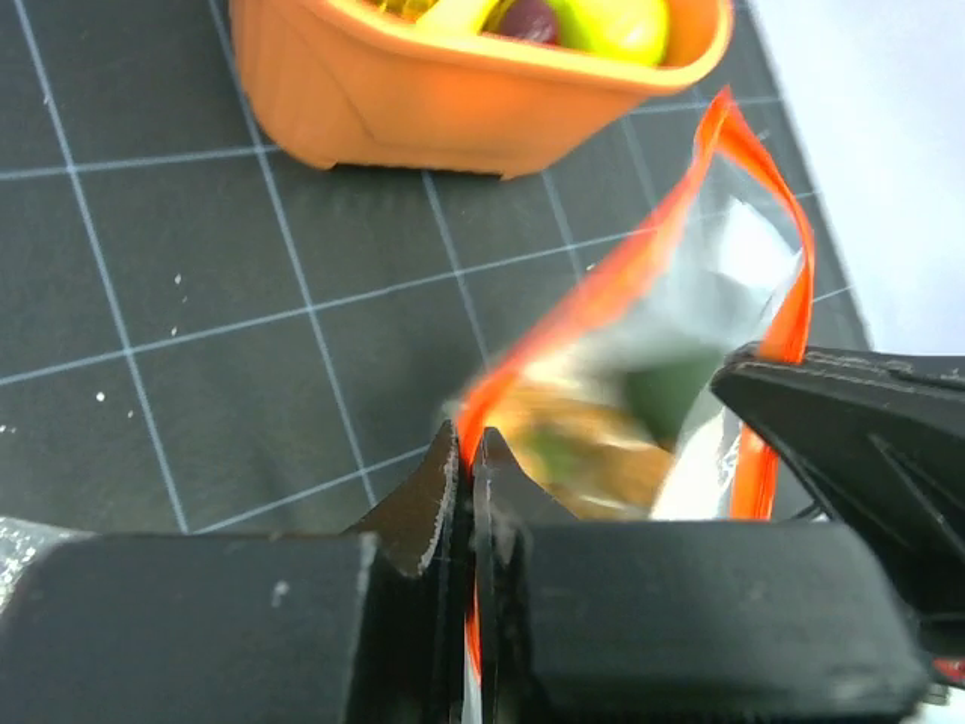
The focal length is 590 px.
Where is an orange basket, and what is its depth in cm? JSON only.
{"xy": [350, 83], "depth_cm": 28.3}
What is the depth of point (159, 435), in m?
0.325
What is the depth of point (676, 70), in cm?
31.3
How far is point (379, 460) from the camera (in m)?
0.377
